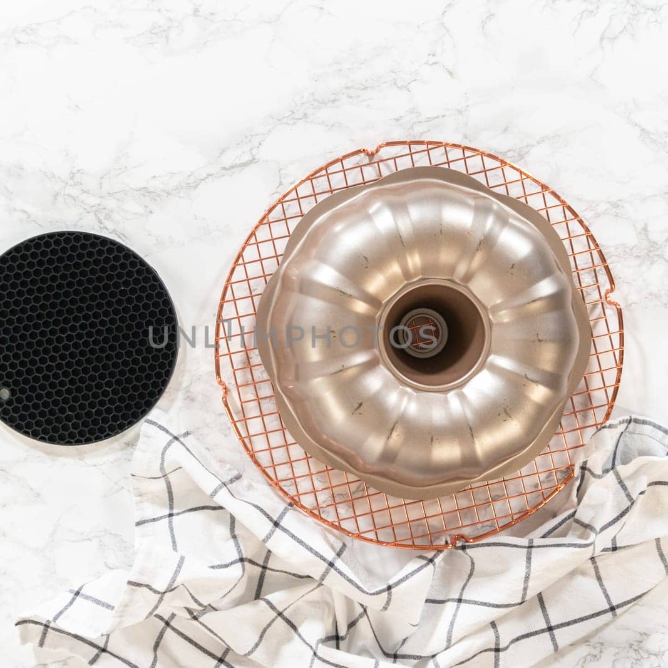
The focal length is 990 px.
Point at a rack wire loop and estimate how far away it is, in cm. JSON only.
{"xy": [350, 490], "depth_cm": 82.6}
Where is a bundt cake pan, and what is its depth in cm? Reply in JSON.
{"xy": [451, 323], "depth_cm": 74.2}
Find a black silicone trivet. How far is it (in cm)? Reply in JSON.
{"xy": [69, 337], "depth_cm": 82.5}
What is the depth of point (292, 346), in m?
0.722
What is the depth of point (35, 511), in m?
0.844
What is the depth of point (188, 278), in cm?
84.1
